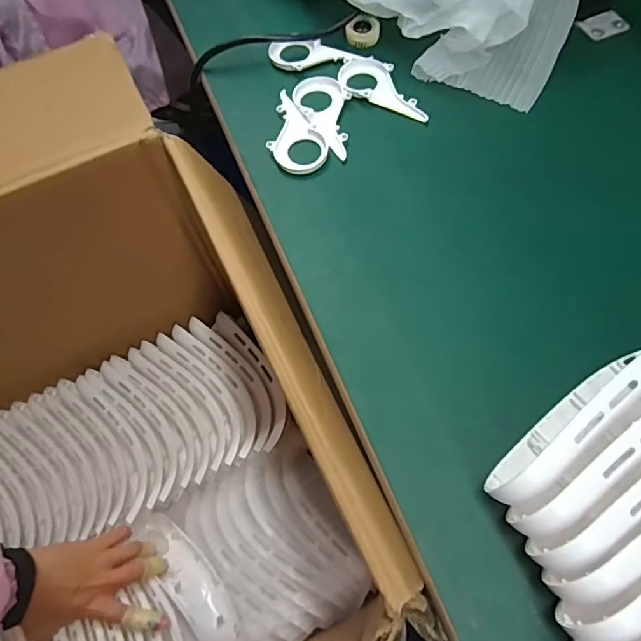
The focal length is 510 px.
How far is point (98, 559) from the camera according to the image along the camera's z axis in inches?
21.28

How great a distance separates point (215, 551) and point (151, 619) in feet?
0.297

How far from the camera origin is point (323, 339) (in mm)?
355

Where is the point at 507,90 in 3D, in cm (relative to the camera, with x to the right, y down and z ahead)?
(16.3, -20.1, 43.2)

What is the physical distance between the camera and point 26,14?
28.73 inches

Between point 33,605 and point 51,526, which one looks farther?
point 51,526

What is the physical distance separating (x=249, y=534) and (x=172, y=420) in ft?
0.522

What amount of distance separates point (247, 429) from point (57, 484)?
0.232m

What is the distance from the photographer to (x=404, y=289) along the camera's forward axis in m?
0.371

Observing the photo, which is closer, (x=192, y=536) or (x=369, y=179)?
(x=369, y=179)

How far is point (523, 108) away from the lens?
1.392 feet

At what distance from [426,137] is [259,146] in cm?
14.1

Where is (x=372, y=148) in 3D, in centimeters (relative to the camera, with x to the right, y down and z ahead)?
(4.3, -14.4, 41.9)

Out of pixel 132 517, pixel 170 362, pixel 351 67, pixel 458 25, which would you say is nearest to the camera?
pixel 458 25

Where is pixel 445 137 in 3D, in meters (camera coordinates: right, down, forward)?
(0.105, -0.154, 0.419)

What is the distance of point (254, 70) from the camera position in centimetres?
46.0

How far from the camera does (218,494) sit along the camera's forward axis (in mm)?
624

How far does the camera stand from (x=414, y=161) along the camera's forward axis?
413 millimetres

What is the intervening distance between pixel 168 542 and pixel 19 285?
33.7 centimetres

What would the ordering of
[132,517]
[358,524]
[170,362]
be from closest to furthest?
1. [358,524]
2. [132,517]
3. [170,362]

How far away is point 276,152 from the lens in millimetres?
418

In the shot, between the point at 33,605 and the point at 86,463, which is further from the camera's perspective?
the point at 86,463

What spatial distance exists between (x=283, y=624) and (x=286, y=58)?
575 millimetres
